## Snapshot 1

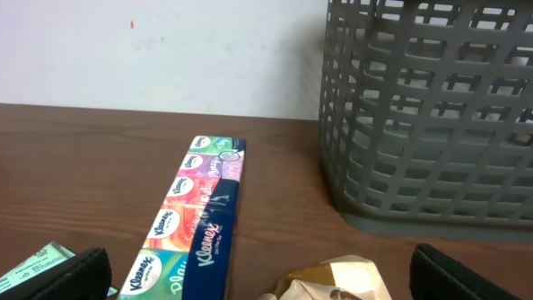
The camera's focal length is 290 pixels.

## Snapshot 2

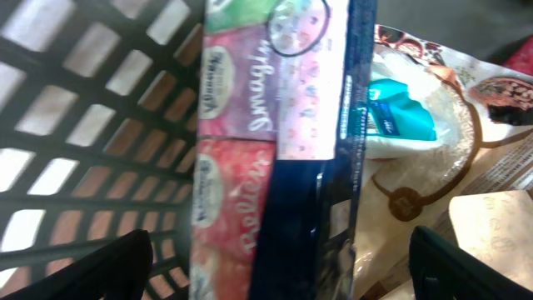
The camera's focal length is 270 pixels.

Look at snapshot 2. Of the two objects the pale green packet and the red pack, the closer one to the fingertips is the red pack.
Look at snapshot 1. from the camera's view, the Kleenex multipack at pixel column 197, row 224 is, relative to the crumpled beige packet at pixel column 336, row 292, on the left.
